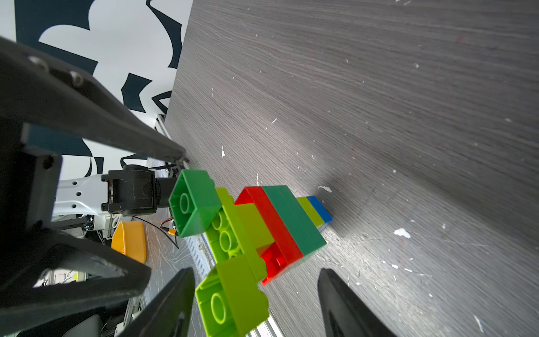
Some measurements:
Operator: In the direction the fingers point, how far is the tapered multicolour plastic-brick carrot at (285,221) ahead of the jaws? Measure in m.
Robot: 0.055
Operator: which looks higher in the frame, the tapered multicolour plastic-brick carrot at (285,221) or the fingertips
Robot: the tapered multicolour plastic-brick carrot at (285,221)
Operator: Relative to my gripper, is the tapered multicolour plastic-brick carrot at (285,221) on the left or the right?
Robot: right
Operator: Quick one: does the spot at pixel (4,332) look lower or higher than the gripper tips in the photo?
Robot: lower
